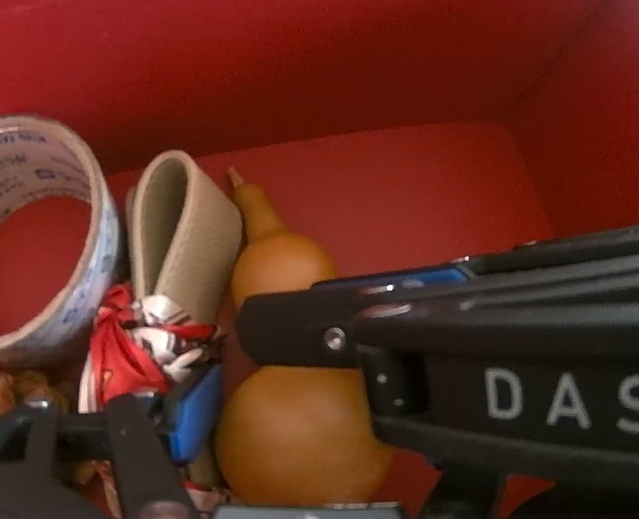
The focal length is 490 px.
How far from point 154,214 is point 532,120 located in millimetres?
185

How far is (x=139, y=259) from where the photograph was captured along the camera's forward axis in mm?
146

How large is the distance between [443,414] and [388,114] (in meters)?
0.172

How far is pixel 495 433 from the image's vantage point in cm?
6.1

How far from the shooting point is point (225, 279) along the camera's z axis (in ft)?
0.555

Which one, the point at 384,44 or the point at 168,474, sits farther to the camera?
the point at 384,44

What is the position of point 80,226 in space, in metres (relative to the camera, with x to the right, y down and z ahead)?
(-0.098, -0.013, 0.181)

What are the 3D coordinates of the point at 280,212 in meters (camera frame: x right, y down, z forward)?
(-0.016, -0.020, 0.203)

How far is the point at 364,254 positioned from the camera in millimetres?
205

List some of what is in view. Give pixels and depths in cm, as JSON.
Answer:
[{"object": "tan gourd", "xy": [289, 446], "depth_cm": 11.8}, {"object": "red-and-white cloth", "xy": [140, 335], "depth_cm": 13.6}, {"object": "folded beige leather case", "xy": [184, 225], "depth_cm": 14.9}, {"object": "red cardboard box", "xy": [296, 36], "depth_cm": 14.9}, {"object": "printed tape roll", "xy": [2, 264], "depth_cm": 17.1}]

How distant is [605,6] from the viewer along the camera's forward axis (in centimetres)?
15.5

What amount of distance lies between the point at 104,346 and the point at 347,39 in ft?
0.427

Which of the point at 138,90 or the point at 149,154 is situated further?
the point at 149,154

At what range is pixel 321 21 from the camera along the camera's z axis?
0.146 m

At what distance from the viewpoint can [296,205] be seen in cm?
20.5

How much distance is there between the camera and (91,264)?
129 mm

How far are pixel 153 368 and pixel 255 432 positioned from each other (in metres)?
0.037

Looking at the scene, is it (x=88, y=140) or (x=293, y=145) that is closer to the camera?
(x=88, y=140)
